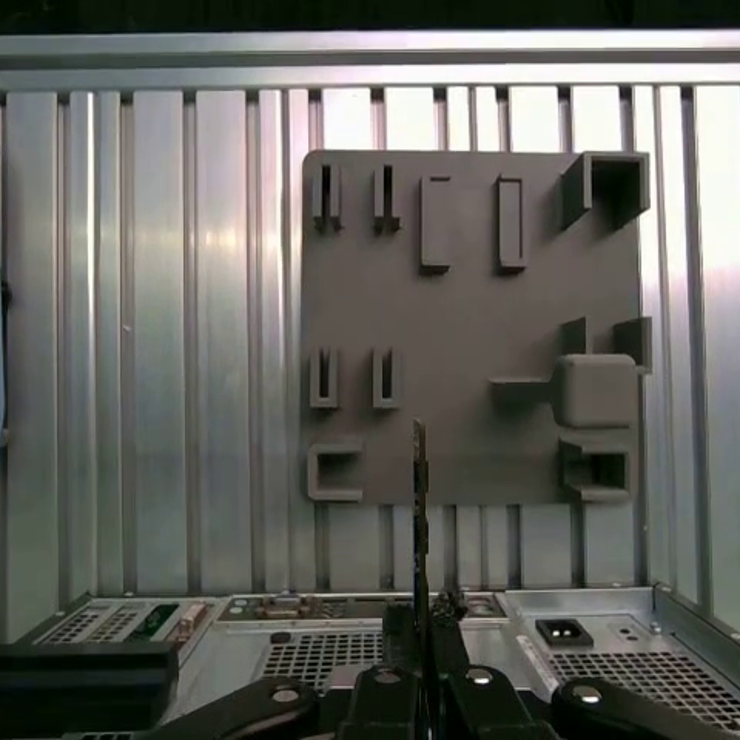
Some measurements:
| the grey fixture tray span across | 0.20 m |
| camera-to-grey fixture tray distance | 0.37 m |
